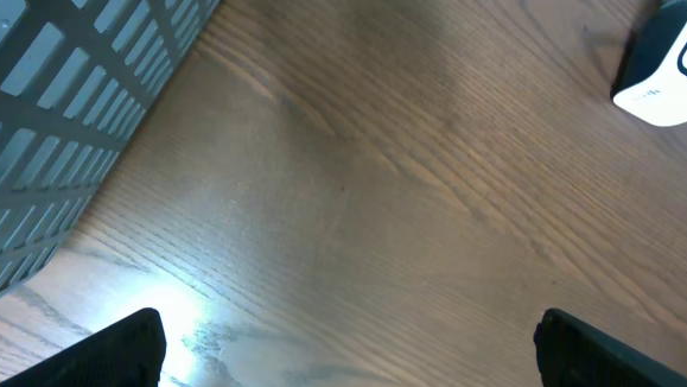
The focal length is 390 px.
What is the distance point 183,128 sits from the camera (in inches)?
13.23

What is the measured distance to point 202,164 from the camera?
33.9 centimetres

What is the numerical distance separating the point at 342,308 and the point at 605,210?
32.3cm

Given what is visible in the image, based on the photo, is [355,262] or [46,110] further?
[355,262]

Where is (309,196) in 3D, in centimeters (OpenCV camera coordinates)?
(-3.2, 0.3, 36.0)

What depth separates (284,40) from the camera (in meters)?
0.357

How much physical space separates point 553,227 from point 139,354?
434mm

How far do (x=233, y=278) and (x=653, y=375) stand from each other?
32.3cm

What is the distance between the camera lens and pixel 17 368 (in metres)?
0.307

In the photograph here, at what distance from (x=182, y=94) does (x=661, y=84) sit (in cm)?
47.4

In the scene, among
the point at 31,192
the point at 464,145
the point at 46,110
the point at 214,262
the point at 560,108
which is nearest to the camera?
the point at 46,110

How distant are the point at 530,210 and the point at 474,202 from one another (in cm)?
7.0

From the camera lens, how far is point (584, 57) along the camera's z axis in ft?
1.420

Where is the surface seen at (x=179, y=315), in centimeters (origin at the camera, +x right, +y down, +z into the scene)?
(-14.2, 10.6, 33.4)

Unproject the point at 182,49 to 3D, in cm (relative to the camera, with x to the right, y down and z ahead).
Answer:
(-12.5, -11.2, 29.8)

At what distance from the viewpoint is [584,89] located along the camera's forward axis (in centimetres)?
43.2

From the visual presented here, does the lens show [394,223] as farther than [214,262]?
Yes

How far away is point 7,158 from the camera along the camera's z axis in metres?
0.152

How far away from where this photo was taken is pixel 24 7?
0.385 ft

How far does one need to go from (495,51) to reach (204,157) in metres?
0.314

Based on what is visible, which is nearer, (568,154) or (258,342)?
(258,342)

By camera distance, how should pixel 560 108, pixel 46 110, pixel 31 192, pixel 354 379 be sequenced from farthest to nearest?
1. pixel 560 108
2. pixel 354 379
3. pixel 31 192
4. pixel 46 110

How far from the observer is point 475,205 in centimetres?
39.9
